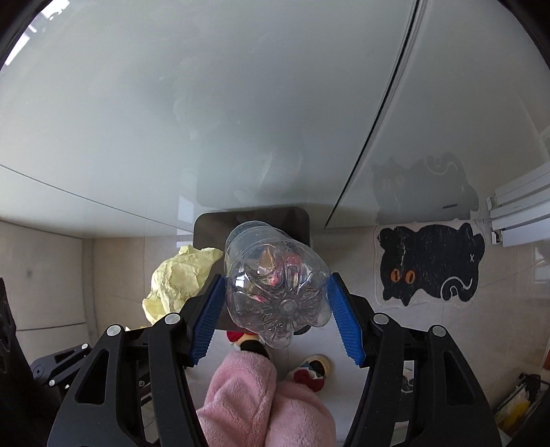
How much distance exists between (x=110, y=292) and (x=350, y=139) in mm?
1137

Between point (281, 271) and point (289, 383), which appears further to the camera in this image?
point (289, 383)

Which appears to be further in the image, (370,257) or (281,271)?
(370,257)

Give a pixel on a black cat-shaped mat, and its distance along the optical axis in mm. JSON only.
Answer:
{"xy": [430, 265], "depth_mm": 590}

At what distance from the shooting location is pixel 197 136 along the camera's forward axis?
0.456 ft

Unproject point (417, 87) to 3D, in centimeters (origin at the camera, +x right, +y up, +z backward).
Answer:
(8.2, 8.0, -8.1)

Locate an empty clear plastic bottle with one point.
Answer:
(275, 292)

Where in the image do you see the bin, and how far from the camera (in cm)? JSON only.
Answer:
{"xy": [210, 227], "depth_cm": 35.7}

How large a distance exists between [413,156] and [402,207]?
0.264m

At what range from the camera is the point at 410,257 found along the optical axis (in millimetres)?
608

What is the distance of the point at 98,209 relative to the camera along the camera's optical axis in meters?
0.301

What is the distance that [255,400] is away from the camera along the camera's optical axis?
1.282ft

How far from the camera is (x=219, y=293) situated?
0.105 metres

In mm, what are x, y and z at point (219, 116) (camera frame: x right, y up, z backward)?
(-35, 70, -119)

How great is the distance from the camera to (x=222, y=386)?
0.422m

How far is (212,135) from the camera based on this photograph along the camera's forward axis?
14.1cm

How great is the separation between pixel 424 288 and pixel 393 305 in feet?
0.449

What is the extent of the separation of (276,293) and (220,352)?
0.733 m

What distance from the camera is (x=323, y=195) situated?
29.6 centimetres

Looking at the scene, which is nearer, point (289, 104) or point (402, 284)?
point (289, 104)
